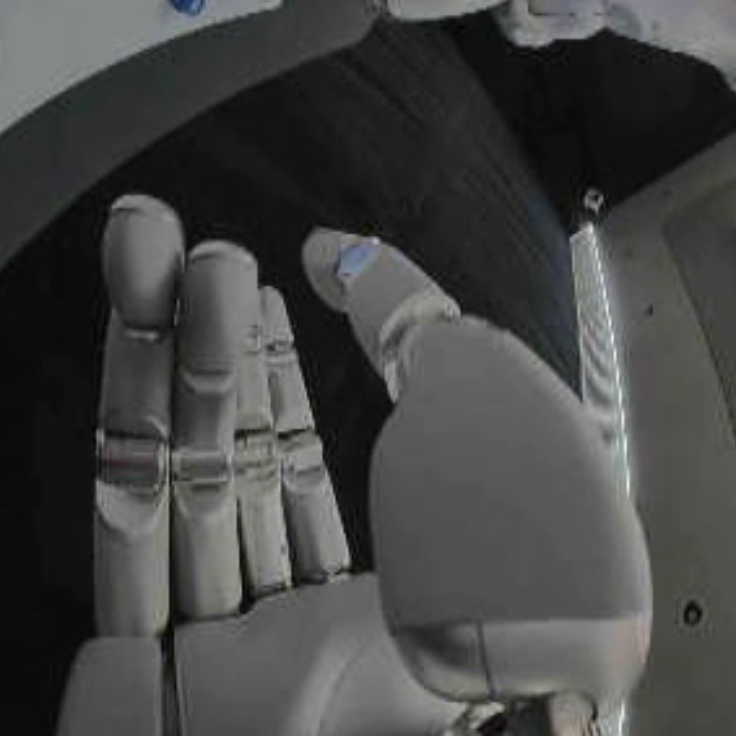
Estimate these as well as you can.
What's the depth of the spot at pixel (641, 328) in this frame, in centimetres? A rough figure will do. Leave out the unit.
186

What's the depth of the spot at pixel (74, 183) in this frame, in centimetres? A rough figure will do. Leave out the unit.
21

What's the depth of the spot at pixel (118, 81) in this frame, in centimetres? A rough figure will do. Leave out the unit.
20

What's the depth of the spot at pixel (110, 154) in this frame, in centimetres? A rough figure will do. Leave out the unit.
24

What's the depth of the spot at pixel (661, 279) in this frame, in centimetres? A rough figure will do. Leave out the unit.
188

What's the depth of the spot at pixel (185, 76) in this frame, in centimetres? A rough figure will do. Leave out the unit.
28

